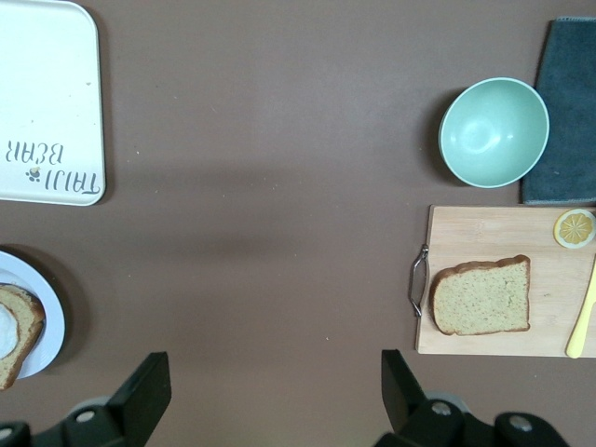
### How far apart are the jaw tips and the cutting board located at [464, 233], in meters? Just the number.
0.436

